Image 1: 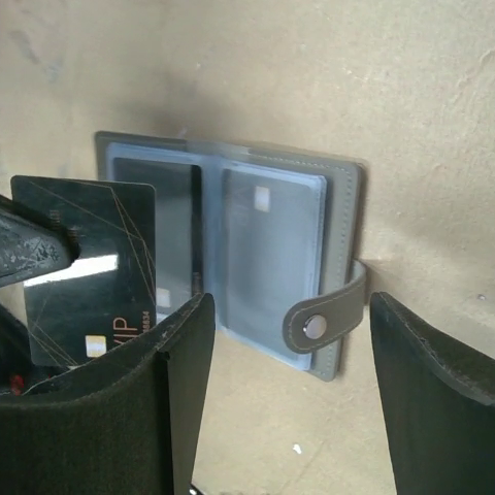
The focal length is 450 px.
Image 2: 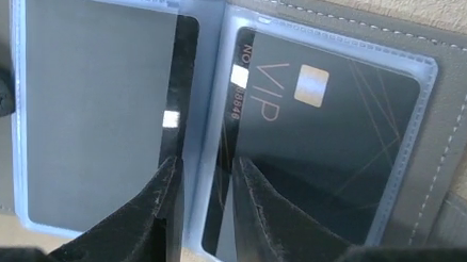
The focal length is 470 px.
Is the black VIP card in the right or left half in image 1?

left

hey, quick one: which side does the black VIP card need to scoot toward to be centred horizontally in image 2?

left

